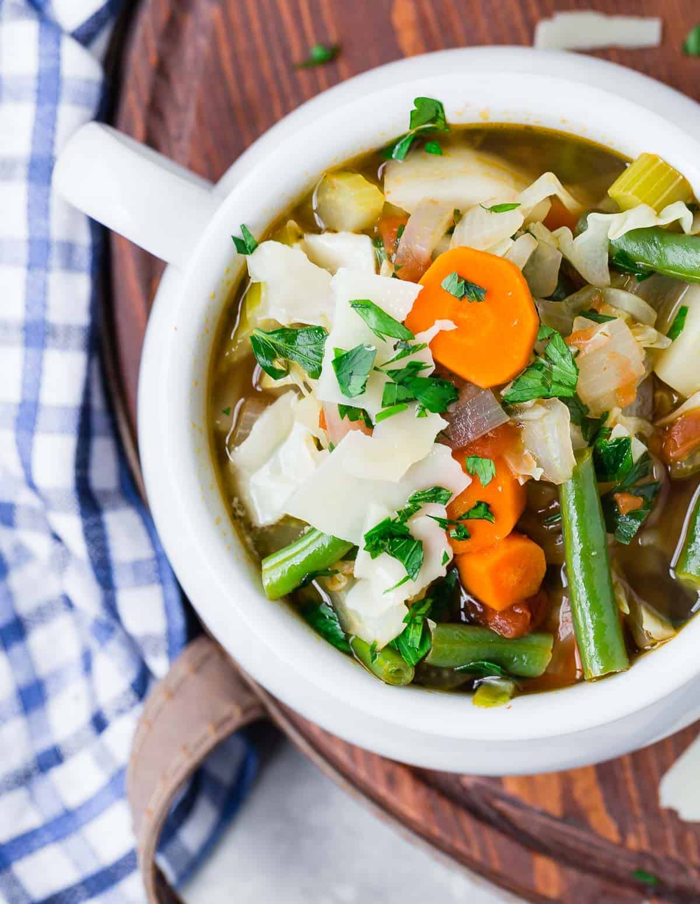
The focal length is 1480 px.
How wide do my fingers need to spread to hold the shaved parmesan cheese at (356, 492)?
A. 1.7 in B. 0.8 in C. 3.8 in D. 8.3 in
B

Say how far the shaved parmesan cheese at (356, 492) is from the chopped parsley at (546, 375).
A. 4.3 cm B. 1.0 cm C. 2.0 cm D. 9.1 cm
A

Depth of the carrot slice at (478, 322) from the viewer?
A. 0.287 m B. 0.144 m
A

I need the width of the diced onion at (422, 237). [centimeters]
1.4 cm

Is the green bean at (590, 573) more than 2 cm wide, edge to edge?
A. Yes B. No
B

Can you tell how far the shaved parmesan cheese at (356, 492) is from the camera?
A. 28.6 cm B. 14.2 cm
A

